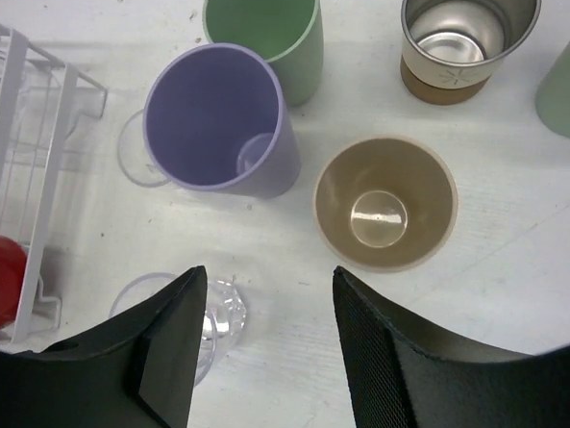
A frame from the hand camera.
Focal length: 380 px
[request] An arrow in the image starts at the mint green cup at <270, 19> and ends at the beige cup at <385, 194>. Ignoring vertical movement, which way does it point, left or right?
[reply] right
[request] Seen from the camera, which direction should I sweep my arm to get from the brown steel-lined cup at <460, 29> over to the mint green cup at <270, 19>: right or left?
[reply] left
[request] Of the two sideways gaps around the beige cup at <385, 194>, is the gap to the left border the smaller one?
[reply] no
[request] If the image is read out row by row starting from the top, is the beige cup at <385, 194> reached before the mint green cup at <270, 19>?
[reply] no
